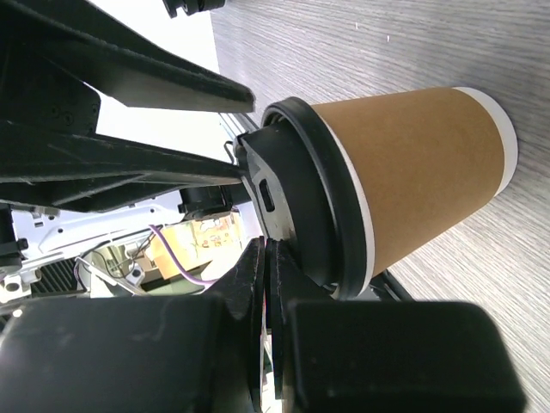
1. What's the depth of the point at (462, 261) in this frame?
Depth: 199 millimeters.
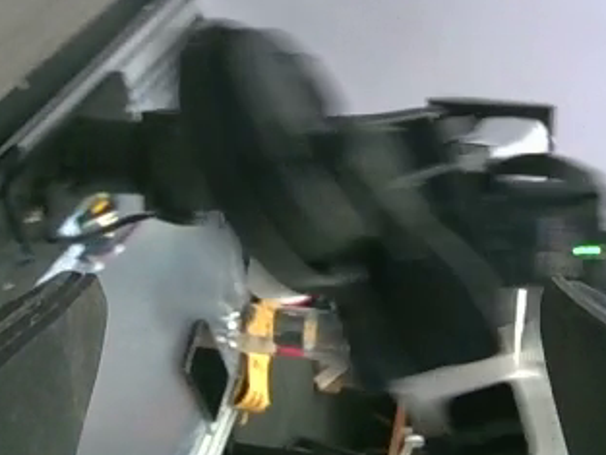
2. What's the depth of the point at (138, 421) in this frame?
Depth: 819 millimeters.
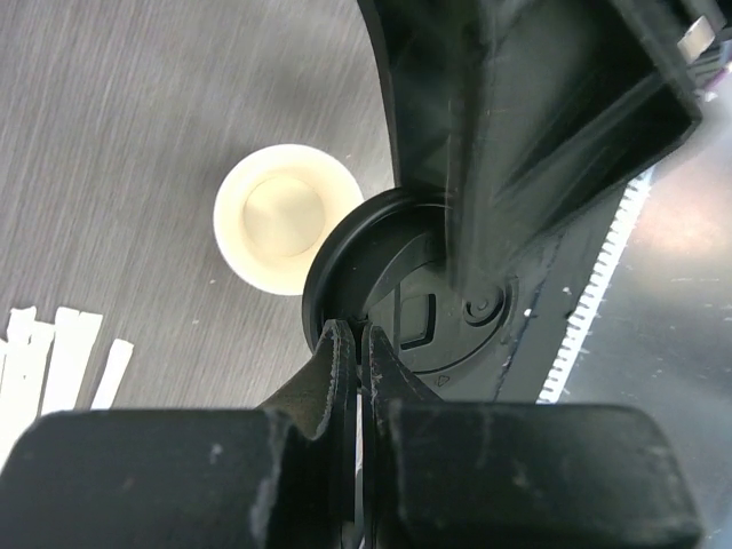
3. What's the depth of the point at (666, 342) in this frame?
Depth: 460 millimeters.
